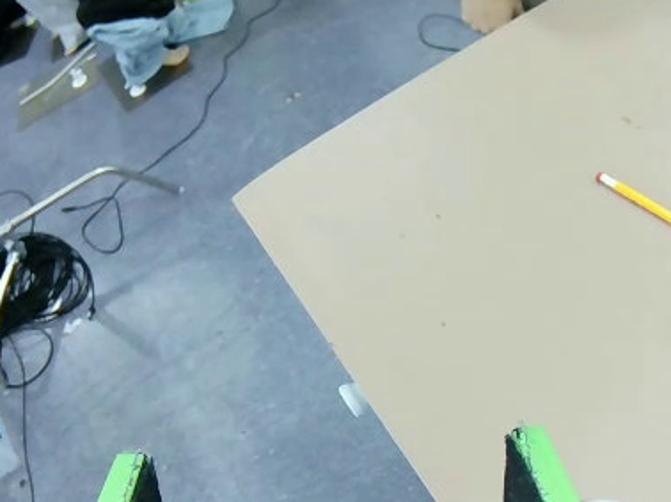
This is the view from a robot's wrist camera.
Camera-to-pixel (446, 343) range?
(A) 0.31 m
(B) 0.46 m
(B) 0.46 m
Ranking pixel (485, 343) and pixel (197, 158) by distance from the camera, which comes out farther?
(A) pixel (485, 343)
(B) pixel (197, 158)
(B) pixel (197, 158)
Please compute the straight-line distance between pixel (279, 430) and pixel (236, 137).
(A) 0.94 m
(B) 1.68 m
(C) 0.52 m
(D) 0.29 m
(A) 0.94 m
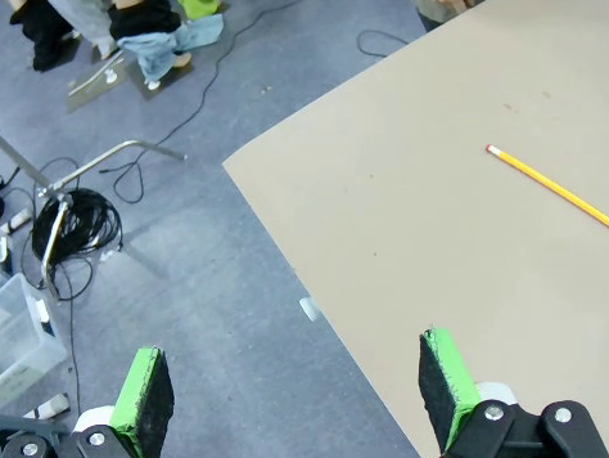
Camera-to-pixel (66, 268) range?
(A) 1.75 m
(B) 0.90 m
(A) 1.75 m
Ranking pixel (544, 205) and pixel (377, 408) by distance from the camera, which comes out farther?
(A) pixel (377, 408)
(B) pixel (544, 205)
(A) pixel (377, 408)
Please compute the straight-line distance between pixel (66, 268) and pixel (216, 100).
(A) 0.97 m
(B) 0.64 m
(A) 0.97 m
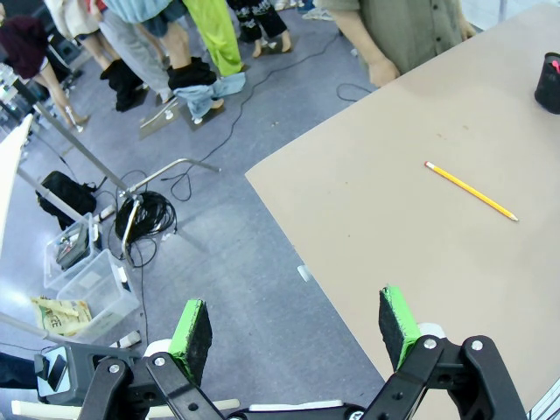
Camera-to-pixel (37, 167) range?
(A) 28.46 m
(B) 6.25 m
(C) 2.93 m
(D) 13.34 m
(C) 2.93 m
Ranking pixel (140, 62) and pixel (467, 367) by distance from the camera, which comes out farther?
(A) pixel (467, 367)
(B) pixel (140, 62)
(B) pixel (140, 62)
Please compute the straight-line distance between pixel (467, 367) and pixel (214, 68).
(A) 2.76 m
(B) 9.80 m
(C) 5.20 m
(A) 2.76 m
